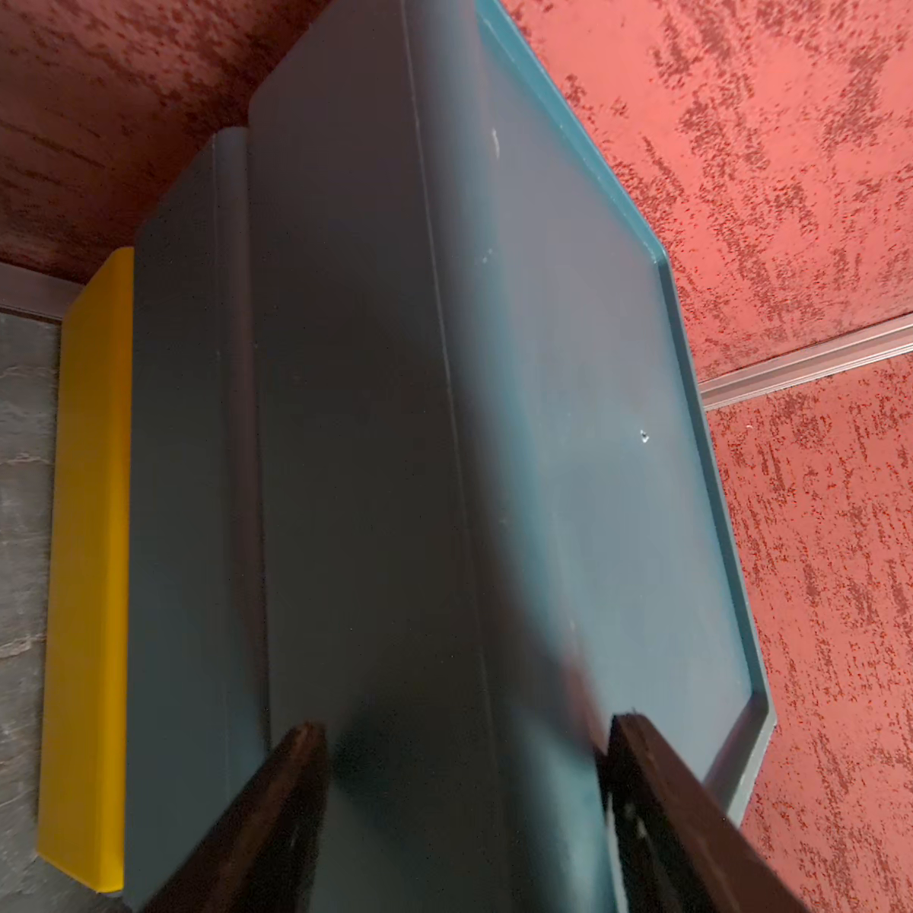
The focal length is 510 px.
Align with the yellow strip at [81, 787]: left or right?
left
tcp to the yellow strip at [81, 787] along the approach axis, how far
4 centimetres
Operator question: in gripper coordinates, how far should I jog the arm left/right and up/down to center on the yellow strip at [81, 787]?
12 centimetres to the left; 7 centimetres down
